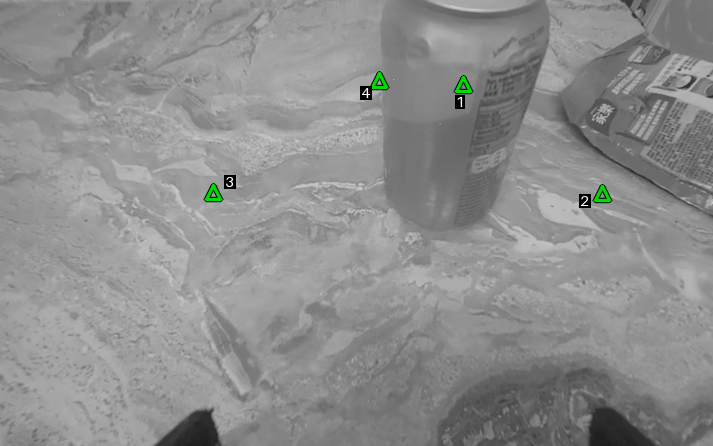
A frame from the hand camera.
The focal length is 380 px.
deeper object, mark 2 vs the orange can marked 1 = Mark 2
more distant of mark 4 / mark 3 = Mark 4
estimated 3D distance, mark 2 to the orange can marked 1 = 14 centimetres
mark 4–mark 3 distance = 14 centimetres
